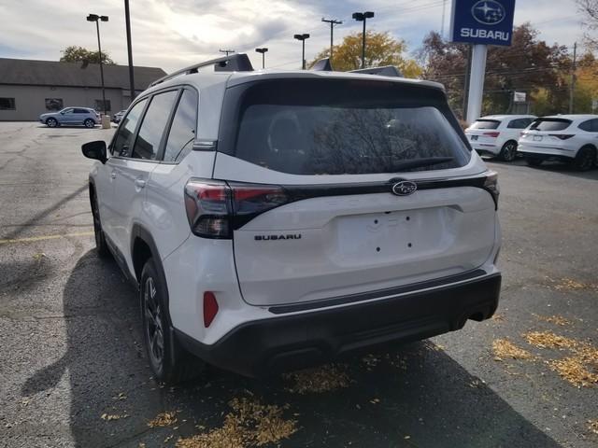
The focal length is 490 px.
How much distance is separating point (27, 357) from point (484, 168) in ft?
10.5

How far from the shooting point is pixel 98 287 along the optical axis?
460 cm

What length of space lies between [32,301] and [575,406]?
4.17 m

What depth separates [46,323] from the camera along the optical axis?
3824mm

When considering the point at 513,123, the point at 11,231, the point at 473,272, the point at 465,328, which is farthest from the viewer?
the point at 513,123

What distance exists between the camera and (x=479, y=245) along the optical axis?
2811 millimetres

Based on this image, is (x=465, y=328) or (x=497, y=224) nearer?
(x=497, y=224)

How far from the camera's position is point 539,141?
15125 mm

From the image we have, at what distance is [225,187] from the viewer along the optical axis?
2.16 metres

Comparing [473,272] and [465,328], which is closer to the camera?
[473,272]

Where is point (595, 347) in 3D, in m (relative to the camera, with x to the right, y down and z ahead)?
(2.13, 0.89, 3.51)

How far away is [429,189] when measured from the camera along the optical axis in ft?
8.39

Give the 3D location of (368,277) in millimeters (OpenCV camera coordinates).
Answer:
(348, 268, 2438)

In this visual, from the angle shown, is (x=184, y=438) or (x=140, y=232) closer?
(x=184, y=438)

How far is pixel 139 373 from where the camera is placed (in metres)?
3.09

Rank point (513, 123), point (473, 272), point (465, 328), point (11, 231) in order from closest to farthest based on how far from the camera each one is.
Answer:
point (473, 272)
point (465, 328)
point (11, 231)
point (513, 123)

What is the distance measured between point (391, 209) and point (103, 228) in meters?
3.29

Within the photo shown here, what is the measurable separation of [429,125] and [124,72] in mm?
66790

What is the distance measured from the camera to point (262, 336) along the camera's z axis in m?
2.20

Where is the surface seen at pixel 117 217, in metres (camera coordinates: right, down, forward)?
(-1.43, -0.06, 3.84)

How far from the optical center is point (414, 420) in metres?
2.66

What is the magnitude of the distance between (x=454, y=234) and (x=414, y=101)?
0.80 meters

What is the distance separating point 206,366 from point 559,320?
2.85 meters
